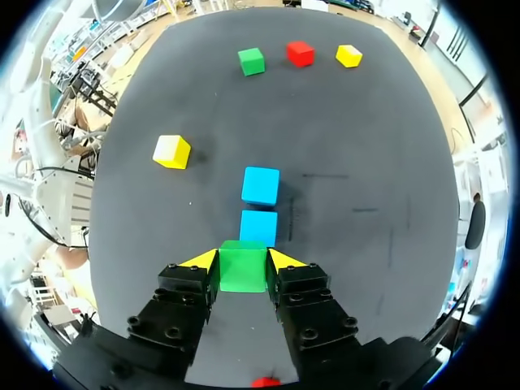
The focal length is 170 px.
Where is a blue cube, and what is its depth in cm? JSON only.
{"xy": [261, 180], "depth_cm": 14.9}
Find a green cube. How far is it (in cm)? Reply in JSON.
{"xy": [252, 57], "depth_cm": 18.3}
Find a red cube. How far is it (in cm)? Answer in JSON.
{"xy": [301, 53], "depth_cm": 17.7}
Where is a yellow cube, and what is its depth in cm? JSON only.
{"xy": [172, 149], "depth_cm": 16.8}
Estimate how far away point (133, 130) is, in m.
0.225
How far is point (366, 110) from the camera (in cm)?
17.7
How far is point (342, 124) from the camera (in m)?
0.178
